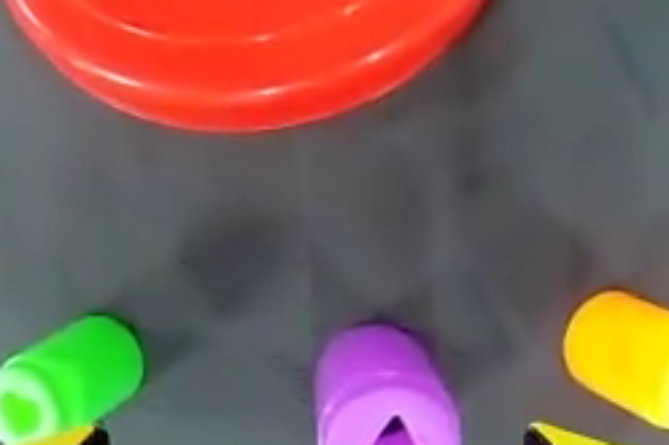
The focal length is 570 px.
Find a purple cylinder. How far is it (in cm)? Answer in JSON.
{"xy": [389, 440], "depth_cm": 11.8}
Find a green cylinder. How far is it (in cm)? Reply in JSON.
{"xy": [66, 381], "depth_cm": 12.1}
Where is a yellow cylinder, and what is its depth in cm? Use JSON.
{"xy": [648, 360], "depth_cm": 12.3}
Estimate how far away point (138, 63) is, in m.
0.139
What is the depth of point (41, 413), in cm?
11.2
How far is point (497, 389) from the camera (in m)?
0.165
